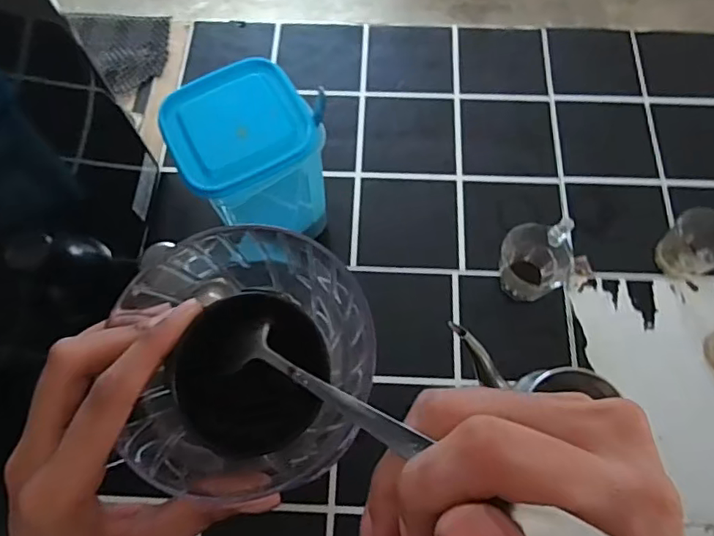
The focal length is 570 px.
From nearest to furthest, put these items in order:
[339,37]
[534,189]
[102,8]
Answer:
1. [534,189]
2. [339,37]
3. [102,8]

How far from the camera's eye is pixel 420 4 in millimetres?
2130

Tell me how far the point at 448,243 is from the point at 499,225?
0.053 m

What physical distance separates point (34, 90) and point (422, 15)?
1886 mm

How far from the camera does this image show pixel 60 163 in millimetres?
528

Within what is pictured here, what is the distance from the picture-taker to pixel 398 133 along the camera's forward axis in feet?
1.904

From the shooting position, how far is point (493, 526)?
133 millimetres

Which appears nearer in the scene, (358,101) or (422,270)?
(422,270)

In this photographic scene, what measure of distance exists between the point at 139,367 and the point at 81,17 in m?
0.582

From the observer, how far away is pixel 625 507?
0.444ft

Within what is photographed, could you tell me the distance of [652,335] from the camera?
1.624ft

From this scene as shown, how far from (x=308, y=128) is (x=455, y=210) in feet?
0.672

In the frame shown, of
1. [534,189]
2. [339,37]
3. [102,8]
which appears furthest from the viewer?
[102,8]

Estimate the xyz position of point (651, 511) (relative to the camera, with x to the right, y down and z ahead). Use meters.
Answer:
(0.070, 0.057, 0.137)

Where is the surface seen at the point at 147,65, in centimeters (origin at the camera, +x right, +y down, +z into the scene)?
(-23.3, -22.5, 62.4)

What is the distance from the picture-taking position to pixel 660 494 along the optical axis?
0.456 feet

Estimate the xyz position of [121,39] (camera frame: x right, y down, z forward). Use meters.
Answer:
(-0.269, -0.261, 0.640)

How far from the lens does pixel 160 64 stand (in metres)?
0.626

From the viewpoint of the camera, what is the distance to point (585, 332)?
1.630ft

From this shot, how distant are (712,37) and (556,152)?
0.848ft

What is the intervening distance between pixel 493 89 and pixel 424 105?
0.249ft

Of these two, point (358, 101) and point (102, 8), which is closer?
point (358, 101)

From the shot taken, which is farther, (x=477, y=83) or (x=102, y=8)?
(x=102, y=8)
